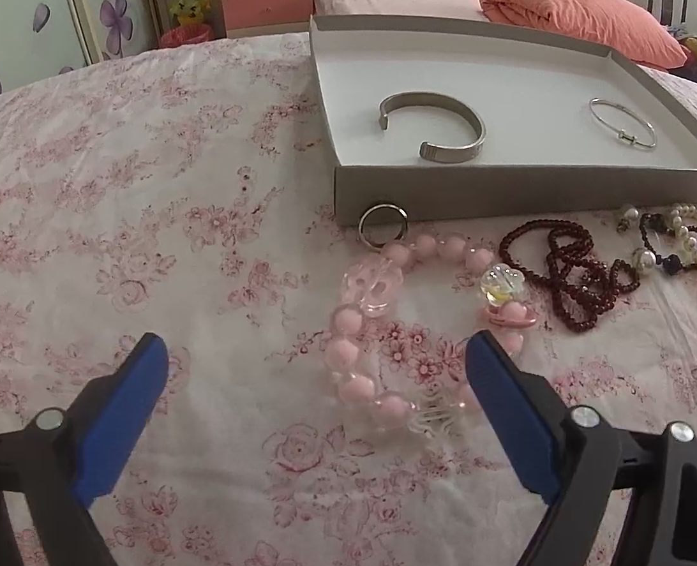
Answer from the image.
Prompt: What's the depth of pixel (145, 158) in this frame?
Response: around 20.5 centimeters

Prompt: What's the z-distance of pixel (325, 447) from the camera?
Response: around 12.3 centimeters

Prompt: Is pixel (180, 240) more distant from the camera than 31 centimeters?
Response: no

